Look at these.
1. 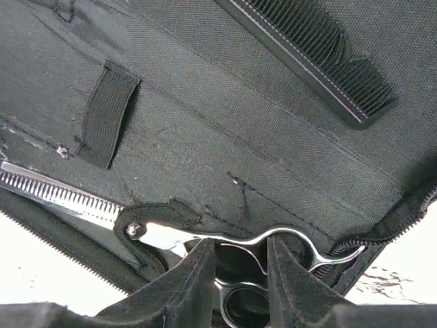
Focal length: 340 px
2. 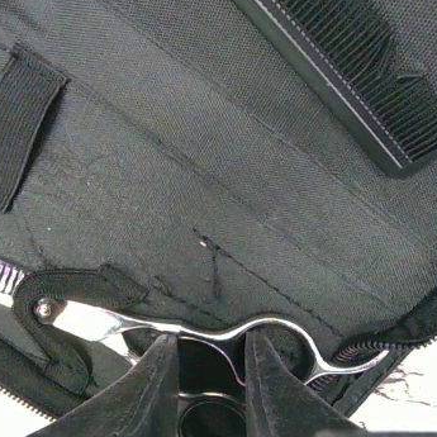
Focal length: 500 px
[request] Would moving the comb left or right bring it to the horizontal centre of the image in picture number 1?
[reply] left
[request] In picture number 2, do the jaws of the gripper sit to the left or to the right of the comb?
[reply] left
